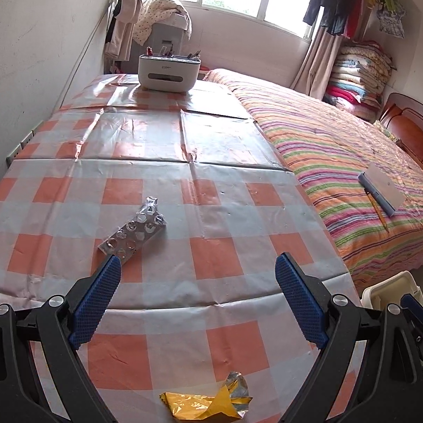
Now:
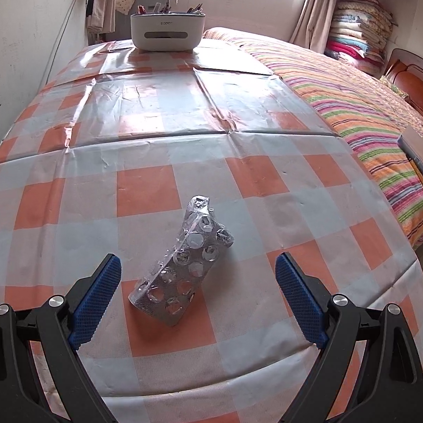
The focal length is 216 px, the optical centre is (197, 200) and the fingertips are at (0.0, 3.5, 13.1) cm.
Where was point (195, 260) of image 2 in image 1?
[139, 230]
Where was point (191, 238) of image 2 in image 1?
[139, 216]
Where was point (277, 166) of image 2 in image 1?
[218, 188]
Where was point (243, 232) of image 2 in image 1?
[177, 223]
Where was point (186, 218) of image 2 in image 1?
[140, 208]
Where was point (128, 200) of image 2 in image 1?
[110, 196]
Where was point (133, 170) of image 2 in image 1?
[117, 179]
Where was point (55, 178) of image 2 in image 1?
[66, 176]
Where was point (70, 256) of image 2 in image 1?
[67, 221]
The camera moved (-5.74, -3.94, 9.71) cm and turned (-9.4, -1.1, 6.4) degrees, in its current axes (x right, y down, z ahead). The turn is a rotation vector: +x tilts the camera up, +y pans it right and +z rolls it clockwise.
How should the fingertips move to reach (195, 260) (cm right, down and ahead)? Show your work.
Match in image 1: (139, 230)
Lens distortion: small
Corrected for the turn = (139, 230) rotated by (9.4, 1.1, -6.4) degrees = (146, 200)
Disparity in y = 200 - 260 = -60 px
Pixels from centre = 200 - 200 = 0 px
Depth = (focal length * move down - pixels from centre * move ahead) / disparity = (216 * (-3.94) - 0 * 9.71) / (-60) = (-851.04 - 0) / (-60) = -851.04 / (-60) = 14.2 cm
Right of the camera: about -0.2 cm
Down from the camera: about 4.1 cm
Offset = (right, down, depth) - fingertips = (-0.2, 4.1, 14.2) - (0.0, 3.5, 13.1) = (-0.2, 0.6, 1.1) cm
Between the fingers? maybe
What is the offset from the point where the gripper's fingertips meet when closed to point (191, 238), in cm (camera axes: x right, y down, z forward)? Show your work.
Match in image 1: (139, 216)
Lens distortion: small
Corrected for the turn = (139, 216) rotated by (9.4, 1.1, -6.4) degrees = (144, 187)
Disparity in y = 187 - 238 = -51 px
Pixels from centre = 187 - 200 = -13 px
Depth = (focal length * move down - pixels from centre * move ahead) / disparity = (216 * (-3.94) - (-13) * 9.71) / (-51) = (-851.04 - (-126.23)) / (-51) = -724.81 / (-51) = 14.2 cm
Right of the camera = (x - centre x) * depth / focal length = (191 - 197) * 14.2 / 216 = -0.4 cm
Down from the camera = (y - centre y) * depth / focal length = (238 - 200) * 14.2 / 216 = 2.5 cm
Offset = (right, down, depth) - fingertips = (-0.4, 2.5, 14.2) - (0.0, 3.5, 13.1) = (-0.4, -1.0, 1.1) cm
Between the fingers? maybe
